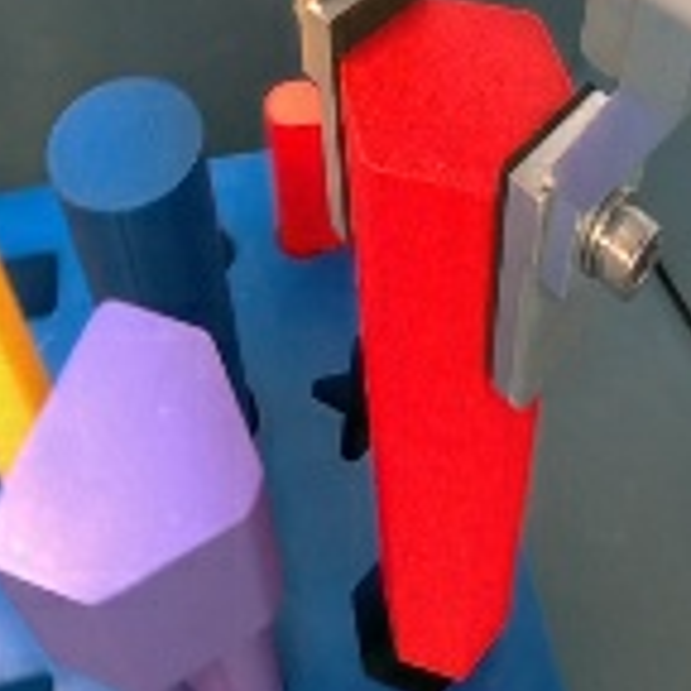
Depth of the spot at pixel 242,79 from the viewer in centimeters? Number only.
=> 38.6
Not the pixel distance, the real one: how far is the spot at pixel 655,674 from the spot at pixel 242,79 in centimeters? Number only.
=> 28.2
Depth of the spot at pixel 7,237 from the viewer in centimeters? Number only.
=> 32.3
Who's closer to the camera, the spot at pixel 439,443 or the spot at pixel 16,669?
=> spot at pixel 439,443
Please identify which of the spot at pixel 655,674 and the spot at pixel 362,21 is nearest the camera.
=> spot at pixel 362,21
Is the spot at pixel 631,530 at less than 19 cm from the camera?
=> No
